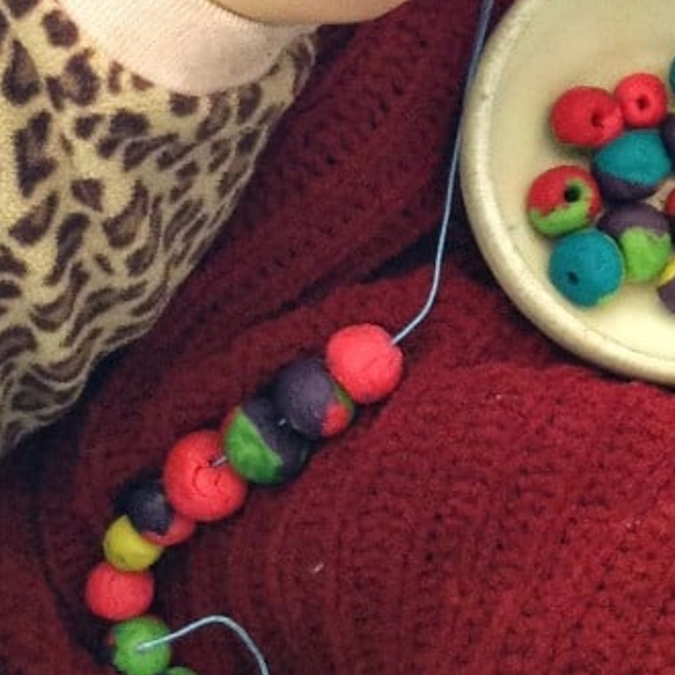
For the red bead at [201, 477], the width is 20 millimetres.
In camera coordinates, the bowl rim has a depth of 514 millimetres.
Going straight from the bowl rim at [549, 299] to the red bead at [201, 477] covers 85 millimetres.
